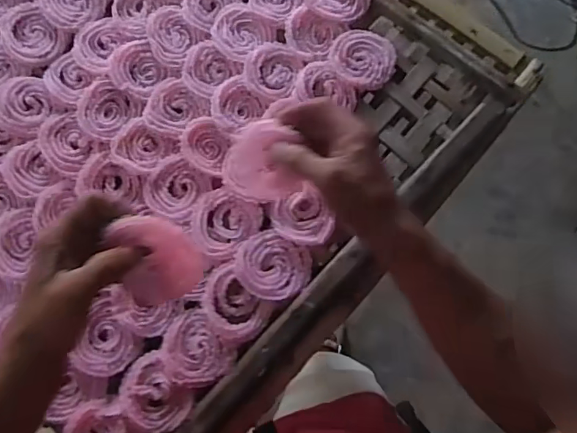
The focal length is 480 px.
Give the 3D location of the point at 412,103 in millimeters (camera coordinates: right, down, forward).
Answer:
(139, -130, 573)

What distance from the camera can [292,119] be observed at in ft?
1.422

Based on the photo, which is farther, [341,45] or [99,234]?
[341,45]

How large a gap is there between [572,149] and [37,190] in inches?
61.53

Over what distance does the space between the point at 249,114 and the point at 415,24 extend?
0.222 metres

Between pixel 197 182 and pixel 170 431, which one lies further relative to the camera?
pixel 197 182

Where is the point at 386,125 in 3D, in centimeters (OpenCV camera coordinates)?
(10.9, -10.6, 57.1)

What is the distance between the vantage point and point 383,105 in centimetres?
57.2

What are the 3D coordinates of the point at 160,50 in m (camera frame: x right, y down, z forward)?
(-0.154, -0.197, 0.549)

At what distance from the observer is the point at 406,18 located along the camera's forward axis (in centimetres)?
58.1

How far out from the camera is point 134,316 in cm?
49.5

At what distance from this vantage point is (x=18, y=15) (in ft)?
1.748

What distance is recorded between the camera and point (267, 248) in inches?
20.54

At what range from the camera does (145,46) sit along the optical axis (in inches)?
21.53

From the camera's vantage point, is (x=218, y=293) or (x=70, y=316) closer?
(x=70, y=316)

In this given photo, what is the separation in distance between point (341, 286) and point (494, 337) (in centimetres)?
15.5

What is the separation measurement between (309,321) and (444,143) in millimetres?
247

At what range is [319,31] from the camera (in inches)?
22.65

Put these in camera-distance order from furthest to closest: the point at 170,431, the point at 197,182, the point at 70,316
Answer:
the point at 197,182, the point at 170,431, the point at 70,316

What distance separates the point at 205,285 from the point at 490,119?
0.371 m

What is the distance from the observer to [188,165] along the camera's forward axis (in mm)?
533

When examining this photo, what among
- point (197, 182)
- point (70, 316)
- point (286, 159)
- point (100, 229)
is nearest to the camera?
point (70, 316)

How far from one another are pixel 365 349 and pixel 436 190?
92.0cm
